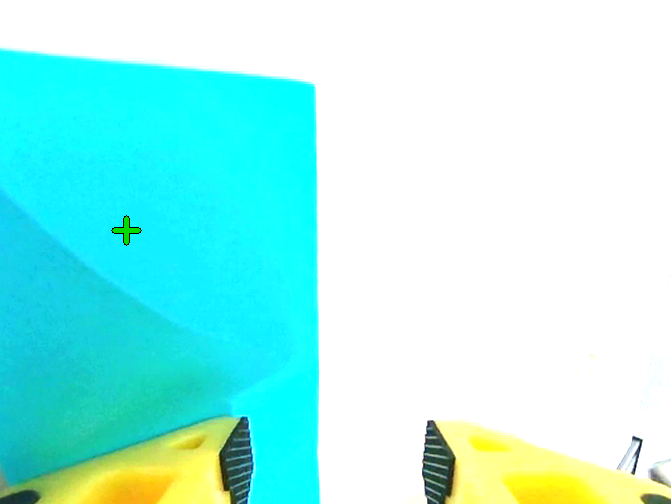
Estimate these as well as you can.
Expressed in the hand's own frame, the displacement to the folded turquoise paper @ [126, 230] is three centimetres left, four centimetres up and zero centimetres back.
